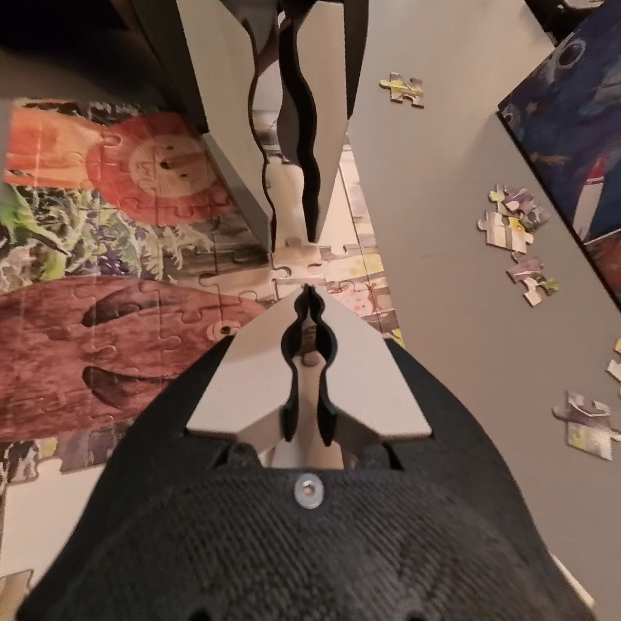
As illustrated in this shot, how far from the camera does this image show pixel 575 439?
16.4 centimetres

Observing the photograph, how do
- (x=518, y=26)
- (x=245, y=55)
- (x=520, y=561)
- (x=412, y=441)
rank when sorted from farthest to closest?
(x=518, y=26)
(x=245, y=55)
(x=412, y=441)
(x=520, y=561)

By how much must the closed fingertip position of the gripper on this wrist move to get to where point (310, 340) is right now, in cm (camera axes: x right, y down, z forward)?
(0.0, 3.2, 0.1)

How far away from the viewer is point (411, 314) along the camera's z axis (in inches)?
6.73

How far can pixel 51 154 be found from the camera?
15.7 centimetres

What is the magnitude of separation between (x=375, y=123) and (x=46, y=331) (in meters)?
0.263

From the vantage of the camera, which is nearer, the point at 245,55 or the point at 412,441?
the point at 412,441

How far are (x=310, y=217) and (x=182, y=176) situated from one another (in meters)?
0.090

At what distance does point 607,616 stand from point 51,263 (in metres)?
0.352

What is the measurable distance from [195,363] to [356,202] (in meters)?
0.158

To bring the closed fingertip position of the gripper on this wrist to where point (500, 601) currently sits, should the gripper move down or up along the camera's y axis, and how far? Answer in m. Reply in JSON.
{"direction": "down", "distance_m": 0.057}

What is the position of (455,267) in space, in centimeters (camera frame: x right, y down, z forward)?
(10.4, -3.1, 18.8)

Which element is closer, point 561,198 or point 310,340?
point 310,340

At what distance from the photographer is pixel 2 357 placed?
0.124 m

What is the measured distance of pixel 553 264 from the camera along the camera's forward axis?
205mm

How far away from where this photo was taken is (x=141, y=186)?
0.162 m

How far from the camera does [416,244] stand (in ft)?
0.616

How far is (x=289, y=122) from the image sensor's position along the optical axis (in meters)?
0.150

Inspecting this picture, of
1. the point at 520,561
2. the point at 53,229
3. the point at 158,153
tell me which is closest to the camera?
the point at 520,561

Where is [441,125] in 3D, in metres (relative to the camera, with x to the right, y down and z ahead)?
(0.116, -0.162, 0.229)

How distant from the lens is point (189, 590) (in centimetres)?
3.9

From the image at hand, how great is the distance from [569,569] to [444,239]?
205 millimetres

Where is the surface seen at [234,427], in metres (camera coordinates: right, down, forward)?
(-0.019, 0.029, 0.065)

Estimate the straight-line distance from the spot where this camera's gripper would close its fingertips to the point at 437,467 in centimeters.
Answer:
11.1

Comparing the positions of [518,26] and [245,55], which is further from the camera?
[518,26]

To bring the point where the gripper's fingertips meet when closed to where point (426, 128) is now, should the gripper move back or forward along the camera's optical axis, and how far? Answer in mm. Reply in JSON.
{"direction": "forward", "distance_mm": 72}

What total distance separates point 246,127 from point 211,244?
68mm
